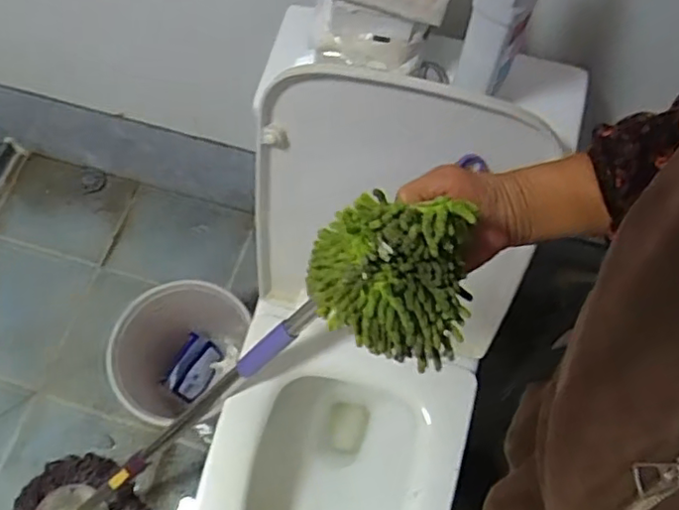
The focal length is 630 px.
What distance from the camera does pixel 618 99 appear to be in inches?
31.12

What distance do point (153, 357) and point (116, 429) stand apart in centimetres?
17.8

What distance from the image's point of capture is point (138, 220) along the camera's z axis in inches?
58.73

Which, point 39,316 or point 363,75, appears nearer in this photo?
point 363,75

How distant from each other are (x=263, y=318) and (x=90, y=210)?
0.788 m

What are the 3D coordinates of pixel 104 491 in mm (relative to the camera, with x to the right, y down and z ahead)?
(-429, 431, 1149)

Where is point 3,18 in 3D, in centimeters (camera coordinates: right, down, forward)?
(-58.7, -41.3, 110.0)

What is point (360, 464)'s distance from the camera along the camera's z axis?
3.575 feet

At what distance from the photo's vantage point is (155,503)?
1259 millimetres

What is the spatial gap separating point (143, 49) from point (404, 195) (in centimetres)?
79.8

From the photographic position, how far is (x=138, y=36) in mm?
1051

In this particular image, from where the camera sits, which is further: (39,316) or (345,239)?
(39,316)

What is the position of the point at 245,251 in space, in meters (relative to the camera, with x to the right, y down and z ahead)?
(-0.213, -0.008, 1.422)

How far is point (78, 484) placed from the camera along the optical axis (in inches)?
49.41

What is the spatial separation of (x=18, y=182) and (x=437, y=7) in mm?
1310

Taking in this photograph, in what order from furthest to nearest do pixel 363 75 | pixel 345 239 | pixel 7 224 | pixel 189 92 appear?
1. pixel 7 224
2. pixel 189 92
3. pixel 363 75
4. pixel 345 239

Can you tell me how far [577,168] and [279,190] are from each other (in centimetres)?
41.3

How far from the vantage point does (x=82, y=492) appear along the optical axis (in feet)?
4.111

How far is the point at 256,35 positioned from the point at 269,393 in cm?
60.9

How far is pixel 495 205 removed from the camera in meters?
0.482

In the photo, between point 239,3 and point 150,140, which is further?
point 150,140

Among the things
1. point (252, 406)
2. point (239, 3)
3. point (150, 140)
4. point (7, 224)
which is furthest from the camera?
point (7, 224)

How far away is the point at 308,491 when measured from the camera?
1.040 metres
